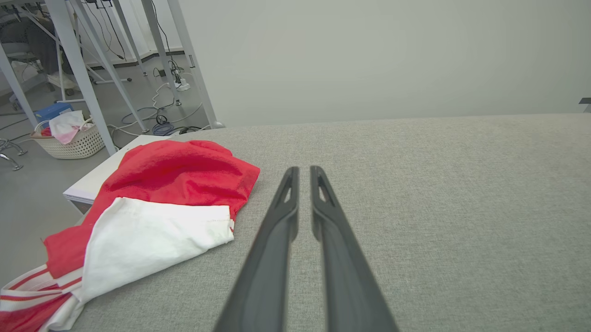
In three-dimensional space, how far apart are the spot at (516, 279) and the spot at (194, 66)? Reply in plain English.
They're about 76.3 cm apart.
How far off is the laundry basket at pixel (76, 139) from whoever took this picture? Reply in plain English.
Looks like 103.4 cm.
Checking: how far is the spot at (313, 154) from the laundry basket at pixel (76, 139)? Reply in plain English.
Straight line: 126.7 cm.
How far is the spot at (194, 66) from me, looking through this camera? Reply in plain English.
Looks like 63.9 cm.
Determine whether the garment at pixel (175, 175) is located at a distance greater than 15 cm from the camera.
yes
